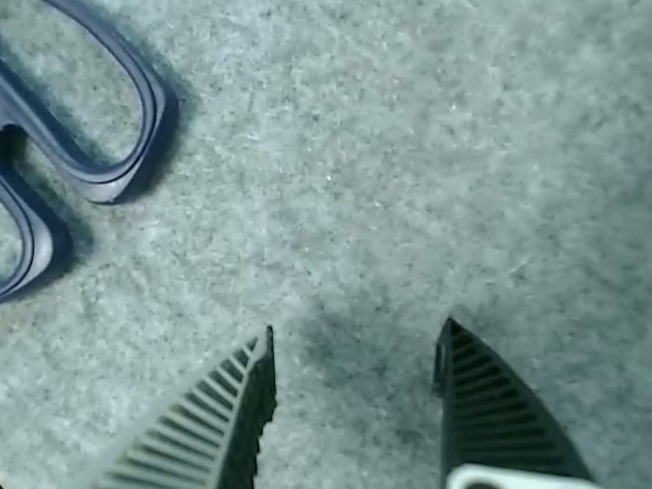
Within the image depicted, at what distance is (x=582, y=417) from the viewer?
0.120m

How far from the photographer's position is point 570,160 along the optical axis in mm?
116

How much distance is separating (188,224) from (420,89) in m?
0.063

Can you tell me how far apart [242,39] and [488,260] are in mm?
76

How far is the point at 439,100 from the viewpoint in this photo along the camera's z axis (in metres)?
0.118

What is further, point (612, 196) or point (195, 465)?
point (612, 196)

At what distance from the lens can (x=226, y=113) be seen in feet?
0.409

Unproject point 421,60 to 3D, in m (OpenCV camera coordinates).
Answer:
(0.021, -0.041, 0.118)

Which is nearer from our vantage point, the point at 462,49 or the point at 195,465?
the point at 195,465

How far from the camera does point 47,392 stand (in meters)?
0.136

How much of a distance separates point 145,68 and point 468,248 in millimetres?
82

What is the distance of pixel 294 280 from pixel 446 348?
0.039 m

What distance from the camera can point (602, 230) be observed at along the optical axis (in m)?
0.116

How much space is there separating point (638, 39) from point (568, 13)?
0.016m

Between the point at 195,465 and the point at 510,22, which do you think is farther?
the point at 510,22

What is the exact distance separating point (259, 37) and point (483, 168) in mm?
59

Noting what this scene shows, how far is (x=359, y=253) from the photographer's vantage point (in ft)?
0.405

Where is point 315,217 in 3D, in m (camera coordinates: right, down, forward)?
(-0.002, -0.006, 0.124)

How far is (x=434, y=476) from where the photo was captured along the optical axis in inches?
4.92

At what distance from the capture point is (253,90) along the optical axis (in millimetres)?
123

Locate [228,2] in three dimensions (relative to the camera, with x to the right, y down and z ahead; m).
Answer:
(-0.022, -0.055, 0.122)
